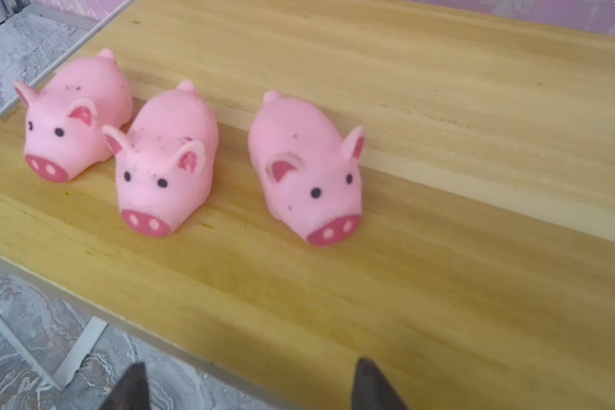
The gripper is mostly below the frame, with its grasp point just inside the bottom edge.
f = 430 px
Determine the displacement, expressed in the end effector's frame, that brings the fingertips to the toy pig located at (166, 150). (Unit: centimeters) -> 2.5 to the left / 2.8 up / 5.2 forward
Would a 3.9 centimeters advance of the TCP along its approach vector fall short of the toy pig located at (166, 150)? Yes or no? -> Yes
